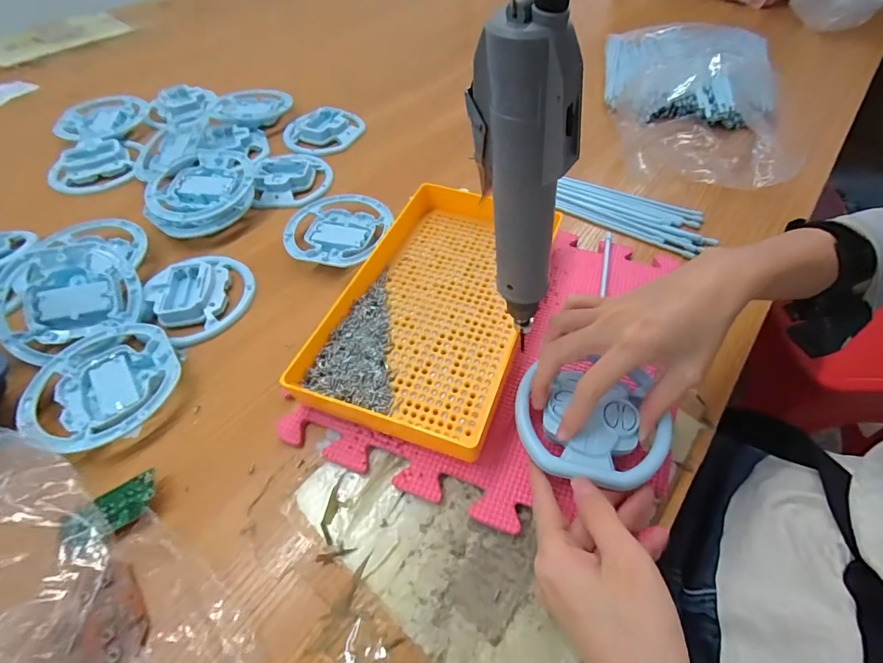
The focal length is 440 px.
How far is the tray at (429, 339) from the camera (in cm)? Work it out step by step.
Edge pixels: (464, 191), (379, 433)
Real size ≈ 22.7 cm
Apparent size = √((464 − 379)² + (433 − 191)²) = 256 px
Distance from the camera = focal length × real size / apparent size = 440 × 22.7 / 256 = 39.0 cm
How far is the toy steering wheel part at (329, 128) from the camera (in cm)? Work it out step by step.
Edge pixels: (282, 139), (365, 123)
Real size ≈ 11.1 cm
Apparent size = √((365 − 282)² + (139 − 123)²) = 85 px
Distance from the camera = focal length × real size / apparent size = 440 × 11.1 / 85 = 57.5 cm
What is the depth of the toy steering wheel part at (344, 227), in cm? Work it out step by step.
Edge pixels: (285, 227), (389, 227)
Real size ≈ 10.8 cm
Apparent size = 389 − 285 = 104 px
Distance from the camera = focal length × real size / apparent size = 440 × 10.8 / 104 = 45.7 cm
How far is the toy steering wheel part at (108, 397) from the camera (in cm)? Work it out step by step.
Edge pixels: (19, 432), (178, 352)
Real size ≈ 13.7 cm
Apparent size = √((178 − 19)² + (432 − 352)²) = 178 px
Distance from the camera = focal length × real size / apparent size = 440 × 13.7 / 178 = 33.9 cm
